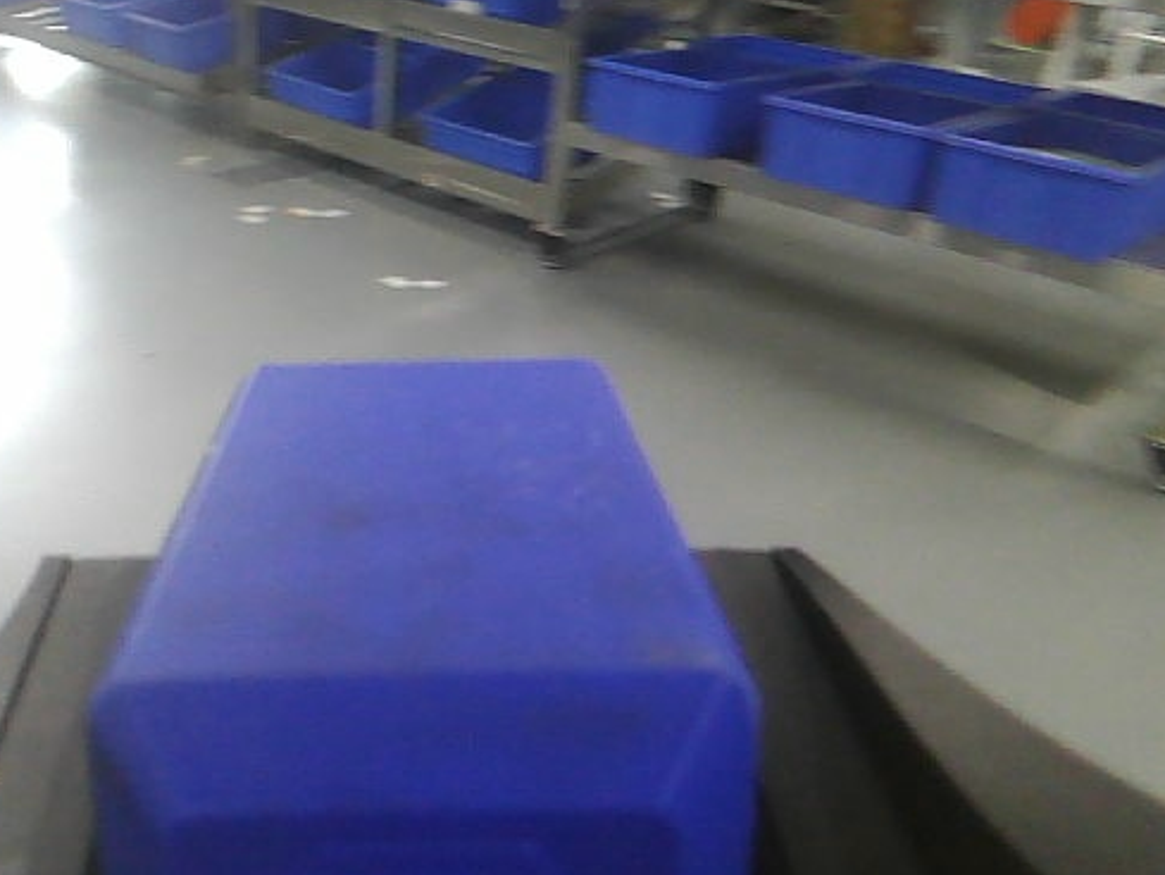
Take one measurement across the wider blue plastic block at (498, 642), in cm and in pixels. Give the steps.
Actual size ≈ 4.1 cm
Opposite edges: (122, 642), (732, 642)
Size in pixels = 732 − 122 = 610 px
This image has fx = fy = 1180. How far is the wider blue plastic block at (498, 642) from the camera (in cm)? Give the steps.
Distance from the camera = focal length × actual size / size in pixels = 1180 × 4.1 / 610 = 7.9 cm
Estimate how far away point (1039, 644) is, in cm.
170.7
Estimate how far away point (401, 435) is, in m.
0.110
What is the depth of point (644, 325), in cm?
256.2
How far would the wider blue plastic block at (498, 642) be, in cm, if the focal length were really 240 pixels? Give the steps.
Distance from the camera = focal length × actual size / size in pixels = 240 × 4.1 / 610 = 1.6 cm
